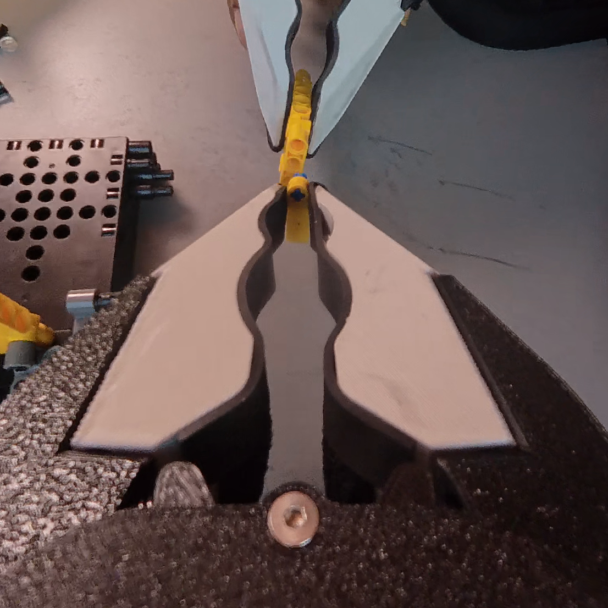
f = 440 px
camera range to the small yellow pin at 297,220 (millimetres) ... 148
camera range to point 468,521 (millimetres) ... 57
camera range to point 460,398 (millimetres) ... 74
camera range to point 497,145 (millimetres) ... 220
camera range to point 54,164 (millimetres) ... 171
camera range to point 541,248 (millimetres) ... 203
